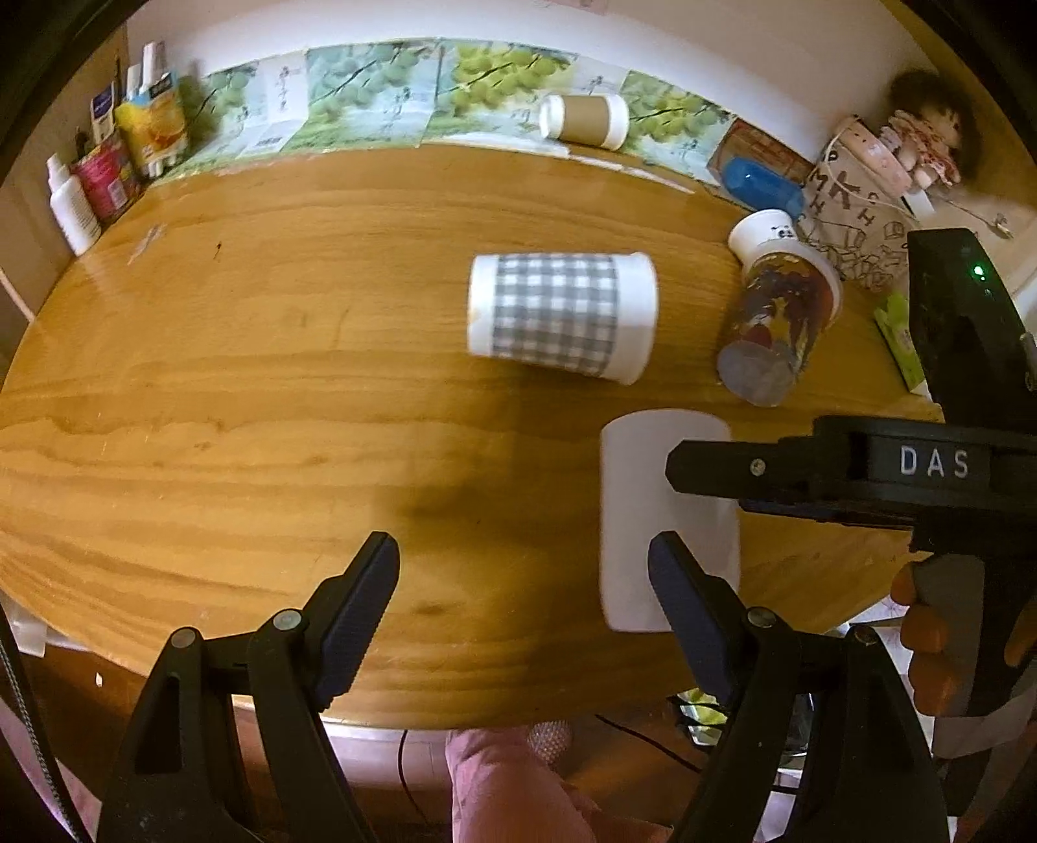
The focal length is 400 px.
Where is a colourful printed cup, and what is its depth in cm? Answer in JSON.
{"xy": [778, 318], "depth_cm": 20.0}
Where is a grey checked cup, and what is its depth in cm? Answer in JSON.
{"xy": [560, 315], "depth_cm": 17.0}
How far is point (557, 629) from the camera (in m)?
0.164
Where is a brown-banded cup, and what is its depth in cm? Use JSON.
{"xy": [583, 118], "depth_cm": 31.3}
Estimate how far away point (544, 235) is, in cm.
27.0
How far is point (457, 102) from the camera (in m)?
0.337
